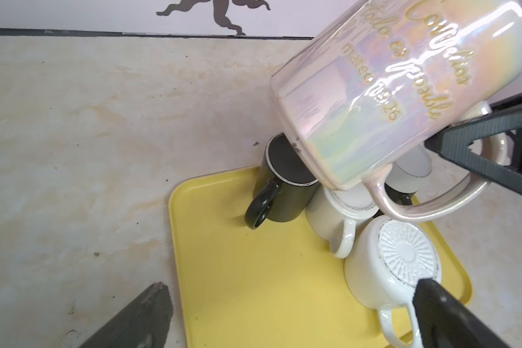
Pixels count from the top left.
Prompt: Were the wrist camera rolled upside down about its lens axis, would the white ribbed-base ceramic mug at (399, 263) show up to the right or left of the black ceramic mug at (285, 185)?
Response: left

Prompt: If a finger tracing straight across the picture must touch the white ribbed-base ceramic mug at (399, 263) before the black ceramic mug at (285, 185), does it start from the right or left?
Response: right

